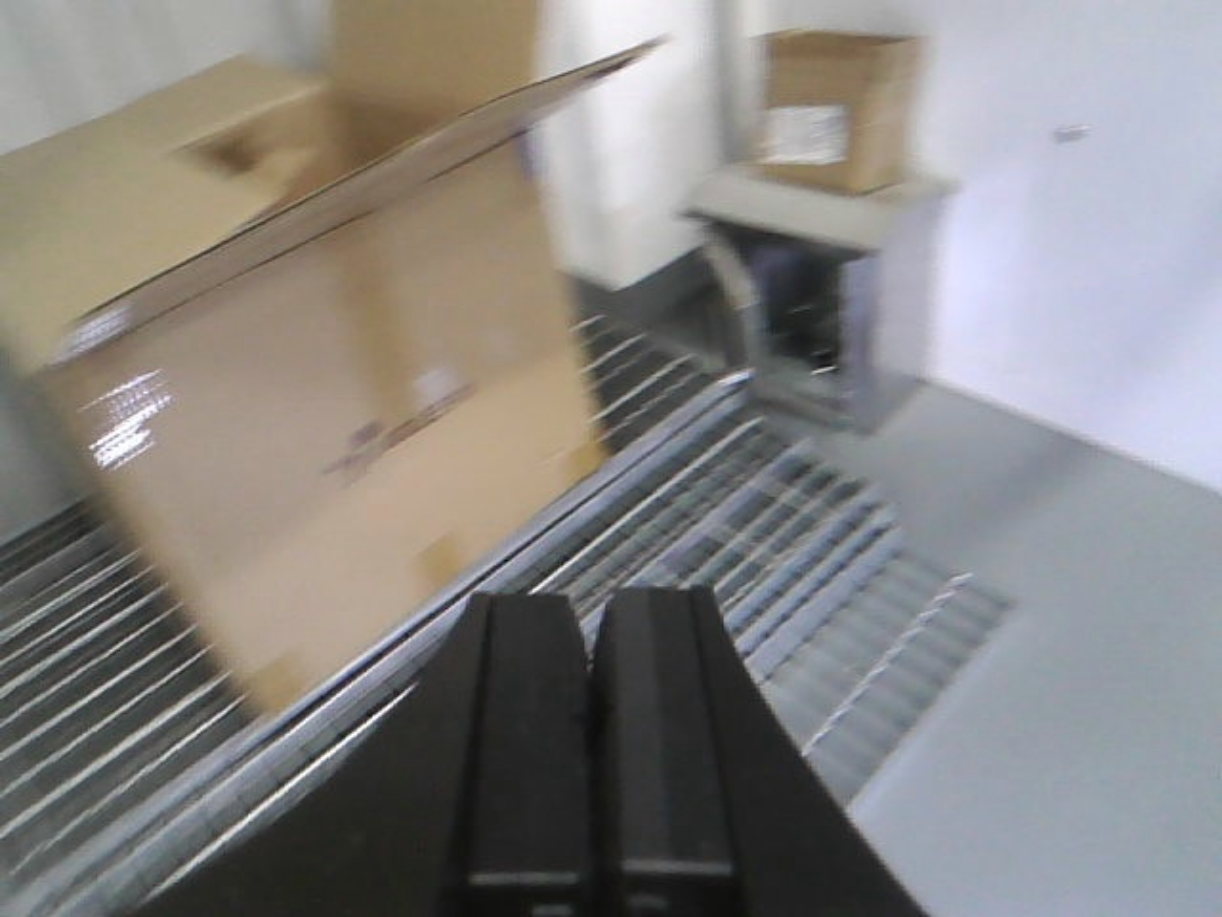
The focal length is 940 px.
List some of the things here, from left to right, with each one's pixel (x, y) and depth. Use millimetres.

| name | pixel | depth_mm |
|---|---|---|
| metal roller conveyor | [146, 761] | 1031 |
| open cardboard box | [310, 342] | 883 |
| small cardboard box | [837, 115] | 1438 |

